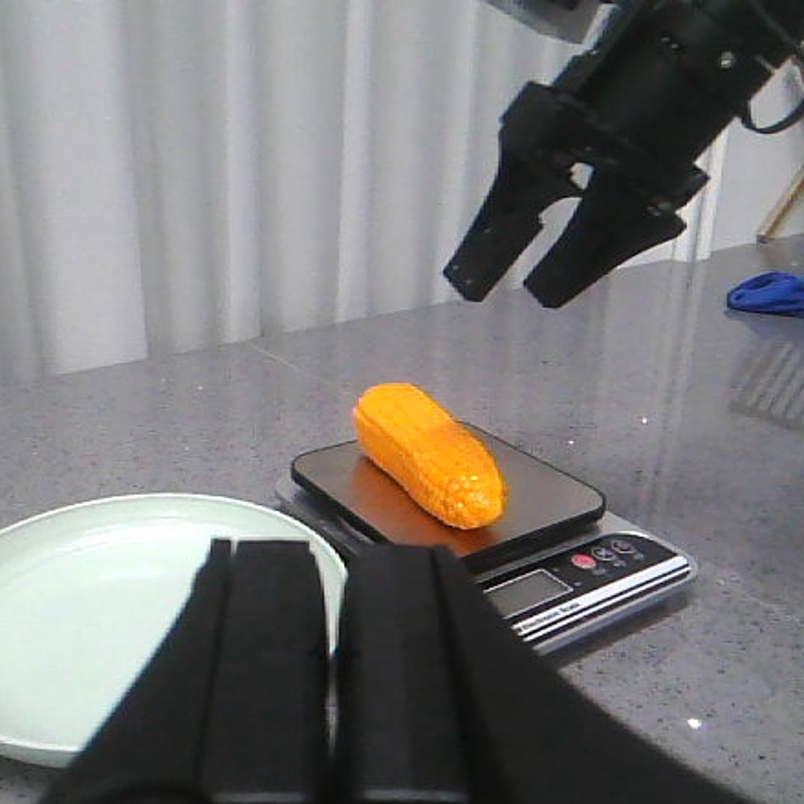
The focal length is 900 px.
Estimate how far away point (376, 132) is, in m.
0.91
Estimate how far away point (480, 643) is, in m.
0.09
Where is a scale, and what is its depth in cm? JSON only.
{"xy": [564, 568], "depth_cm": 45.0}
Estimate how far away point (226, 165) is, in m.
0.81
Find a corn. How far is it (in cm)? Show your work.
Pixel: (411, 438)
Edge pixels: (402, 486), (460, 425)
Apparent size = √((460 - 402)² + (486 - 425)²) = 84 px
Actual size ≈ 4.5 cm
Depth = focal length × actual size / apparent size = 900 × 4.5 / 84 = 48.2 cm
